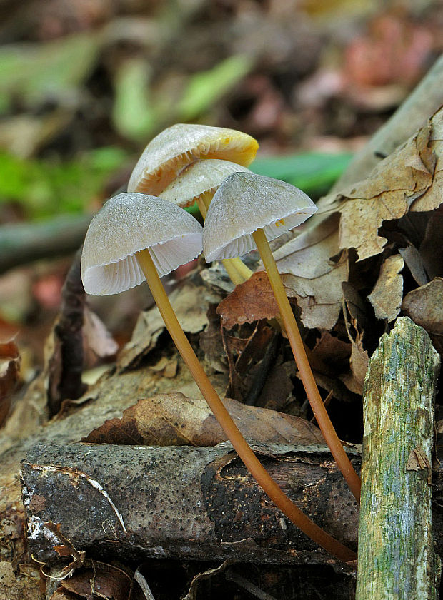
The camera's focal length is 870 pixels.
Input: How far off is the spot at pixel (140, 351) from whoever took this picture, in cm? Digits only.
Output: 22.2
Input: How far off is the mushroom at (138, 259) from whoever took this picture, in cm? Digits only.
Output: 16.1
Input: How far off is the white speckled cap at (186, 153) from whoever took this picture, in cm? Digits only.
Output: 18.7
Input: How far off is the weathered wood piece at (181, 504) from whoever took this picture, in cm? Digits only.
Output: 16.3
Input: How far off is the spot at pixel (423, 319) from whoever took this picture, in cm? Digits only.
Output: 17.4
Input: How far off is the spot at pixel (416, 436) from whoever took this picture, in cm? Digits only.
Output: 15.1
